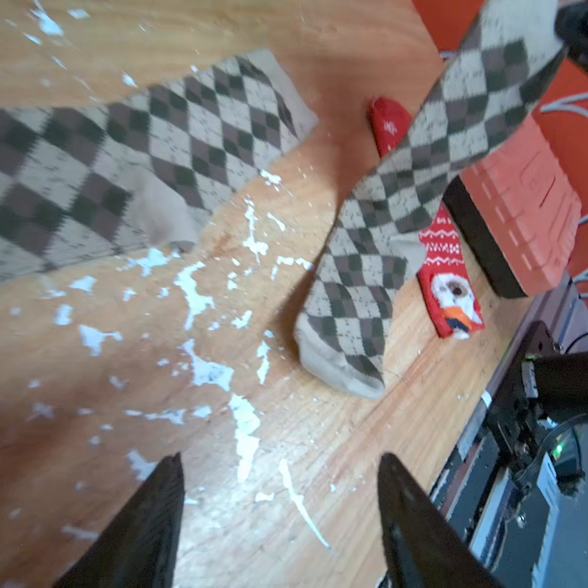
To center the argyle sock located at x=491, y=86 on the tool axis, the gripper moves 12.6 cm right and 9.8 cm up.
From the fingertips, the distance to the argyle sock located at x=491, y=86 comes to 22.5 cm.
